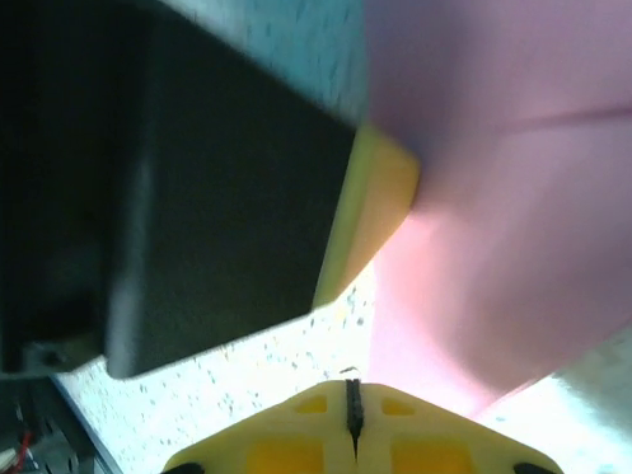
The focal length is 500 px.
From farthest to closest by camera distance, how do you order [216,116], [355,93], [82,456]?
[82,456] > [355,93] > [216,116]

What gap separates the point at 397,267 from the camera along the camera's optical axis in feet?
0.406

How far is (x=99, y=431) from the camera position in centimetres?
30.0

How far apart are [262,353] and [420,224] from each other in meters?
0.080

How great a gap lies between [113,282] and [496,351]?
0.079m

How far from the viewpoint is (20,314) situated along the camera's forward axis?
0.249 ft

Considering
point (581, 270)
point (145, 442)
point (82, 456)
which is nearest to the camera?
point (581, 270)

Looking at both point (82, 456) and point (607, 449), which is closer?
point (607, 449)

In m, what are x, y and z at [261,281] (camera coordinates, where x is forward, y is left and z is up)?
(0.084, 0.009, -0.007)

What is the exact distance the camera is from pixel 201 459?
0.066 m

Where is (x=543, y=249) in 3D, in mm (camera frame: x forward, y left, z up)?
(96, -45, -3)

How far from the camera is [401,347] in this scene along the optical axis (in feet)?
0.416

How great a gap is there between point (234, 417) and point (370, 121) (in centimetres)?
12.5

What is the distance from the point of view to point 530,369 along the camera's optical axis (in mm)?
102

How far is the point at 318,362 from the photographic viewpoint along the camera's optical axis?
0.494 ft

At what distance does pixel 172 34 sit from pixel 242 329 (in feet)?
0.160

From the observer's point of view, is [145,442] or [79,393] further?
[79,393]

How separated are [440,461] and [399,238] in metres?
0.060

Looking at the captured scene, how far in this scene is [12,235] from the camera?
0.070 metres

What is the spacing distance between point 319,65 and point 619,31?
0.072 m

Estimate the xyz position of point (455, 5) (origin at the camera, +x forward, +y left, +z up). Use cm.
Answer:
(10.1, -2.9, 4.9)

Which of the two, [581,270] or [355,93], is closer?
[581,270]

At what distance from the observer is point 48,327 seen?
8.0 cm
